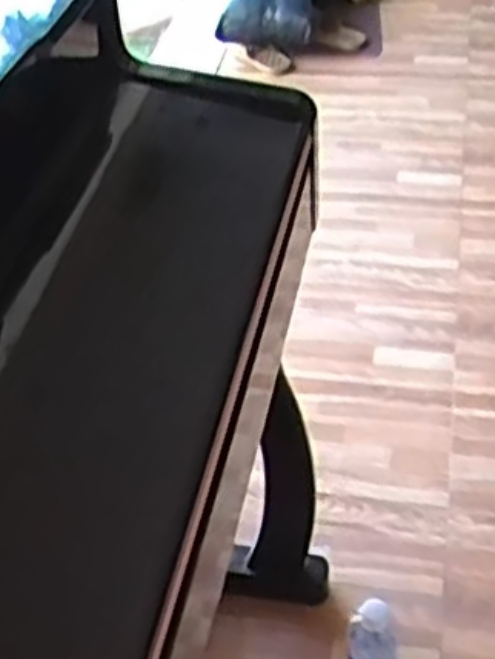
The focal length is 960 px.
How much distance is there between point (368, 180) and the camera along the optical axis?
2.052 m

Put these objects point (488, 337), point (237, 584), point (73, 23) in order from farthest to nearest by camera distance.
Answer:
1. point (488, 337)
2. point (237, 584)
3. point (73, 23)

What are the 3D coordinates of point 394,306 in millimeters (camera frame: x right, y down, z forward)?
(273, -43, 1783)

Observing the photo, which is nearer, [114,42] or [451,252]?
[114,42]

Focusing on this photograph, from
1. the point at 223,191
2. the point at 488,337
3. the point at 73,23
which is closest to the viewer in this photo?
the point at 73,23

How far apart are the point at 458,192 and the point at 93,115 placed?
127.7cm

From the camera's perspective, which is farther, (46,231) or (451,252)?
(451,252)

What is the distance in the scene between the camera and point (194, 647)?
1315 millimetres

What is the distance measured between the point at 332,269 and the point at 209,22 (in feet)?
3.482

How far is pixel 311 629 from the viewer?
4.347 feet

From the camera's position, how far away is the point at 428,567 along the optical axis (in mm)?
1390

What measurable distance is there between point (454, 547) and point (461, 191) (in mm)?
873

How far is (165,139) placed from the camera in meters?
0.909

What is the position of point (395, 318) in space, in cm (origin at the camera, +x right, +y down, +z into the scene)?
(27.3, -2.0, 176.4)

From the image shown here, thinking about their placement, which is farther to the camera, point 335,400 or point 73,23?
point 335,400

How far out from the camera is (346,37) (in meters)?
2.519

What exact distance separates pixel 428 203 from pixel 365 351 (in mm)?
452

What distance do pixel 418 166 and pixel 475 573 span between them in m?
1.012

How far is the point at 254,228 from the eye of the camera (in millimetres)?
955

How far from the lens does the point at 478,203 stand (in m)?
1.987

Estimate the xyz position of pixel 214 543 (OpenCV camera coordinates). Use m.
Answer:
(-0.047, 0.306, 1.372)

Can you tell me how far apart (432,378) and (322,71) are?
1.044 m

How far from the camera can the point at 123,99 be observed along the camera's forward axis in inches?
34.71
